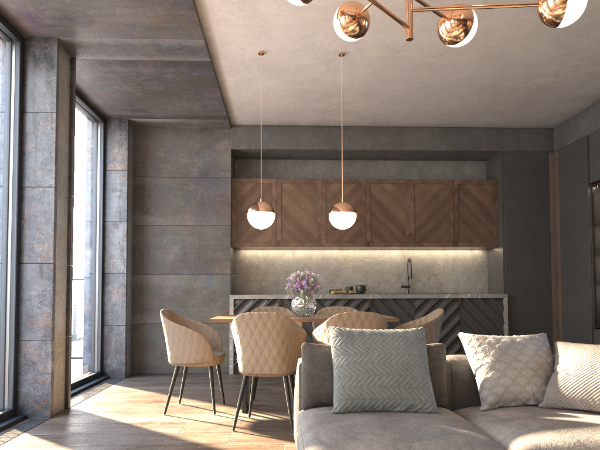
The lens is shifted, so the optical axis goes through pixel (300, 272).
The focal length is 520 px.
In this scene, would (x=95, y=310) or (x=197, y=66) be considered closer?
(x=197, y=66)

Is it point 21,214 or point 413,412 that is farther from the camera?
point 21,214

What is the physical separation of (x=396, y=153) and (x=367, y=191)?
24.7 inches

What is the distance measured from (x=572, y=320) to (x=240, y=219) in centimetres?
418

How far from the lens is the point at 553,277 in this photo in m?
6.46

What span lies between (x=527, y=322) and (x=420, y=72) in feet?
11.1

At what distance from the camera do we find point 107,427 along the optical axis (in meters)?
3.73

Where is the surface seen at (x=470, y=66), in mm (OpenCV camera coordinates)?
(1572, -1902, 4779)

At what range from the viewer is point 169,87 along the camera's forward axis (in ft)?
16.8

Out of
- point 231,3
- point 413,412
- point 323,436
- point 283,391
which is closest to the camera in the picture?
point 323,436

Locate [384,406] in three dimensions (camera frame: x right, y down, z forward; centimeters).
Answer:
(41, 65, 251)

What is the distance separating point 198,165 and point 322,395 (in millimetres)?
4359

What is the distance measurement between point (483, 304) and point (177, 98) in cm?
427

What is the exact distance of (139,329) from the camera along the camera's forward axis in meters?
6.27

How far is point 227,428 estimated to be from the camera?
12.1 feet

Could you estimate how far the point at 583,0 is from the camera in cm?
212

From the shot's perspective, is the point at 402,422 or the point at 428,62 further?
the point at 428,62

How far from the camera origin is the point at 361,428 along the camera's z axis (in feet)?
7.33

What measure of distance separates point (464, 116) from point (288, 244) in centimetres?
260

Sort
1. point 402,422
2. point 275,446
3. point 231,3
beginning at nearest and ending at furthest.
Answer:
point 402,422 < point 275,446 < point 231,3

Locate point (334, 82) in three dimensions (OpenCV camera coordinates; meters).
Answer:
(0.35, -1.89, 5.15)

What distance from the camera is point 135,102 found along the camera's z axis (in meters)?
5.52

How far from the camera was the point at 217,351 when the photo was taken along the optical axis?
4521mm
